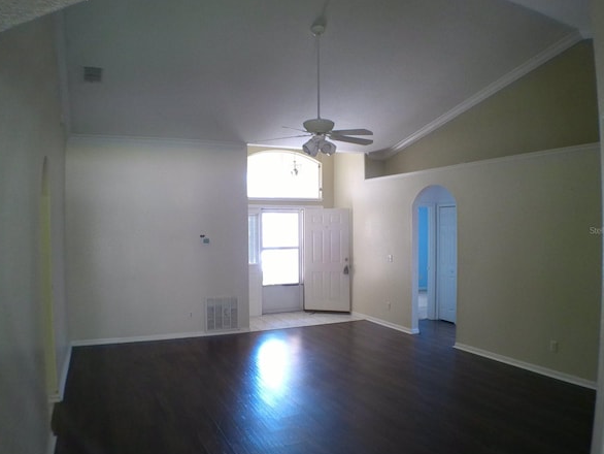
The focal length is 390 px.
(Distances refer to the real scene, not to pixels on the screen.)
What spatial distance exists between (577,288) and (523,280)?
57cm

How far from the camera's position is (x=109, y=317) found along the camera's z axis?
5.36 metres

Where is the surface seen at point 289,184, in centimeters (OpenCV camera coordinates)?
(-26, -86, 776)

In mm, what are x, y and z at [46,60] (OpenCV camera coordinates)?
(-1712, -1117, 2587)

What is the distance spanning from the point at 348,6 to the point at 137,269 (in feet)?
14.1

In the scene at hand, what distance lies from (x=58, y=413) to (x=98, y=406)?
31cm

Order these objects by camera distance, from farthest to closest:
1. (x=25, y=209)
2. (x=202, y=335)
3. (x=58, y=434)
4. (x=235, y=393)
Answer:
(x=202, y=335) > (x=235, y=393) > (x=58, y=434) > (x=25, y=209)

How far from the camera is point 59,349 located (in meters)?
3.72

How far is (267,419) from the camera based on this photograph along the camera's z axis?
322cm

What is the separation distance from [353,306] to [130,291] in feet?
13.0

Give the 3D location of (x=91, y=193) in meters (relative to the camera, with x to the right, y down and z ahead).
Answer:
(-2.90, -0.46, 5.29)

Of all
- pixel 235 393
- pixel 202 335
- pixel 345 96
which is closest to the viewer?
pixel 235 393

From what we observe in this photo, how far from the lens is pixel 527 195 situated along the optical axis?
4501 millimetres

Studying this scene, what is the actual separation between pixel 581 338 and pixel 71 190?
20.8 ft

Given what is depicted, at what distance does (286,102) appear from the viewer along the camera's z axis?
4824 mm

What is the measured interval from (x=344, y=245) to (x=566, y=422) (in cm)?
464

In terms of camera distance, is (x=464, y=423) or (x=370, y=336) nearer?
(x=464, y=423)

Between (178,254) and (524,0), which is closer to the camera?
(524,0)

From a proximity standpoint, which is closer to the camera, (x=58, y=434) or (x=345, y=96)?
(x=58, y=434)

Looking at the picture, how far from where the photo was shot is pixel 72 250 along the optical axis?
5184 mm

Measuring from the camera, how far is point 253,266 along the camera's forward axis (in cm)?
738

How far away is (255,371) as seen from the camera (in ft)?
14.2

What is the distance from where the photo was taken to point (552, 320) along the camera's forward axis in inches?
166
